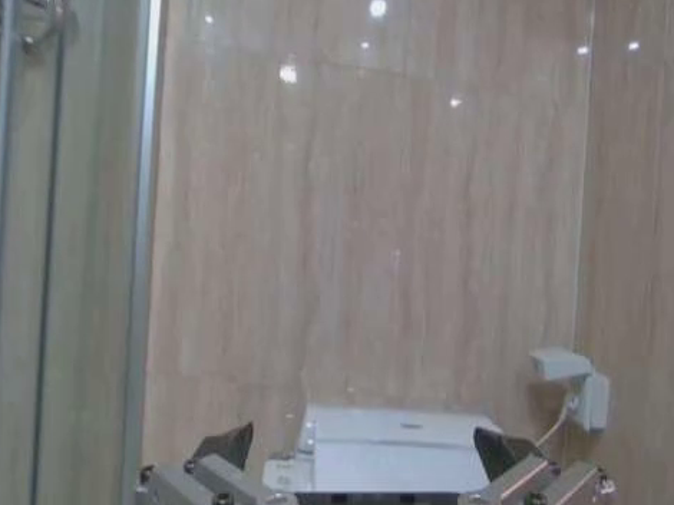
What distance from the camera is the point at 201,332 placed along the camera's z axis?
3.392 feet

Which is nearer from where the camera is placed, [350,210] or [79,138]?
[79,138]

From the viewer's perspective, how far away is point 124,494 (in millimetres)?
980

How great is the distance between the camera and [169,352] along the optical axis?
102.3cm

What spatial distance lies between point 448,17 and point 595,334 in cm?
65.4

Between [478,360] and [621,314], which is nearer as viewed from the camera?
[621,314]

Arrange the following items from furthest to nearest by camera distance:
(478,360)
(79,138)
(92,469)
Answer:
1. (478,360)
2. (92,469)
3. (79,138)

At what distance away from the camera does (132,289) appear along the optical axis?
101.7 centimetres

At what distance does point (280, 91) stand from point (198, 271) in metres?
0.358

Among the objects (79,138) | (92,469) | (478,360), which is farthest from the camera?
(478,360)

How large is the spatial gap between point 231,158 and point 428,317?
526mm

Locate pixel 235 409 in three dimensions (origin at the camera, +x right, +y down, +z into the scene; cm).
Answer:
(-22.3, 26.4, 102.8)

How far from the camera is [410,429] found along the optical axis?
823mm

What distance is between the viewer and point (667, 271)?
859 mm

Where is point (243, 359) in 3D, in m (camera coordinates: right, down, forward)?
(-0.208, 0.182, 1.038)

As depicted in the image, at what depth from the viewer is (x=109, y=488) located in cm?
98.1

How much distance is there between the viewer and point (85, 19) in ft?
2.551

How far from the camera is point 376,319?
107.6 cm

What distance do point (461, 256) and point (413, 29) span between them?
1.373ft

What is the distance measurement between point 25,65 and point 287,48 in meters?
0.567

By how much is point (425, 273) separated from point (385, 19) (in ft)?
1.504

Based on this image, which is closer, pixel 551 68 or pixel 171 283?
pixel 171 283

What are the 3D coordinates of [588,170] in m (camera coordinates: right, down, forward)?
(0.612, -0.148, 1.131)
